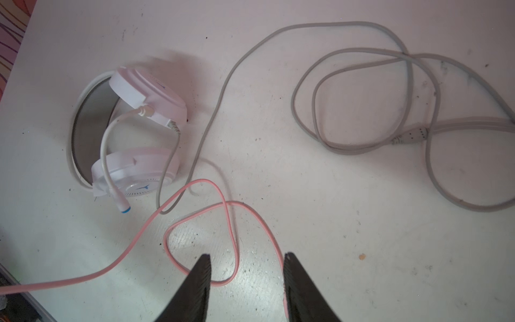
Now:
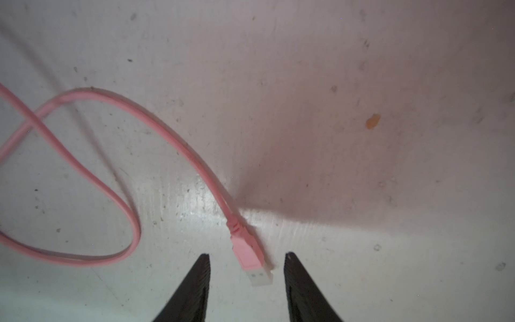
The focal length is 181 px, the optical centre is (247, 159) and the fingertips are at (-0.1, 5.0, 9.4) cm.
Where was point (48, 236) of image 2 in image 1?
[189, 259]
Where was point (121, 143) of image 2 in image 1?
[245, 227]
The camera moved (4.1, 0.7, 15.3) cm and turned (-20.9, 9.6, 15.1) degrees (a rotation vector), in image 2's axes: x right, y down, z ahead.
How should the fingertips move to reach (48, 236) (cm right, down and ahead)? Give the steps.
Same point in image 1: (189, 259)
Lens distortion: small
Without the rotation = (189, 259) rotated by (20.9, -9.6, -15.1) degrees = (182, 202)
Disparity in x = 182 - 48 = 134 px
Pixels from centre = 182 - 247 = -65 px
Depth = (focal length * move right - pixels from centre * move ahead) / disparity = (181 * 4.1 - (-65) * 15.3) / 134 = (742.1 - (-994.5)) / 134 = 1736.6 / 134 = 13.0 cm
Right of the camera ≈ -14.3 cm
Down from the camera ≈ 5.2 cm
Offset = (right, down, depth) - fingertips = (-14.3, 5.2, 13.0) - (-0.1, 5.0, 9.4) = (-14.2, 0.2, 3.6) cm
Between the fingers? no
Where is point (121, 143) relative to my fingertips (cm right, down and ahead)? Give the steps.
Same point in image 1: (245, 227)
Lens distortion: small
Without the rotation = (245, 227) rotated by (20.9, -9.6, -15.1) degrees = (224, 161)
Disparity in x = 224 - 121 = 103 px
Pixels from centre = 224 - 247 = -23 px
Depth = (focal length * move right - pixels from centre * move ahead) / disparity = (181 * 4.1 - (-23) * 15.3) / 103 = (742.1 - (-351.9)) / 103 = 1094 / 103 = 10.6 cm
Right of the camera = (x - centre x) * depth / focal length = (121 - 247) * 10.6 / 181 = -7.4 cm
Down from the camera = (y - centre y) * depth / focal length = (143 - 159) * 10.6 / 181 = -0.9 cm
Offset = (right, down, depth) - fingertips = (-7.4, -0.9, 10.6) - (-0.1, 5.0, 9.4) = (-7.3, -5.9, 1.2) cm
Between the fingers? no
